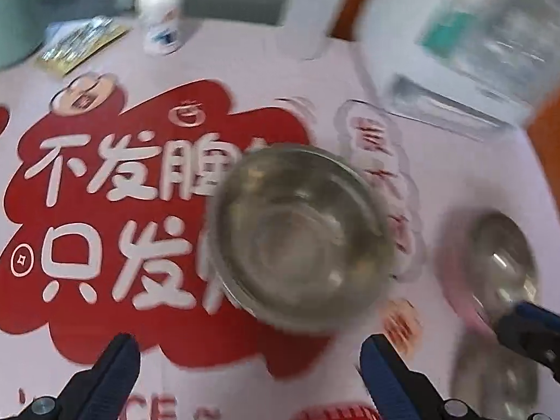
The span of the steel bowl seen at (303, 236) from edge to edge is 0.149 meters.
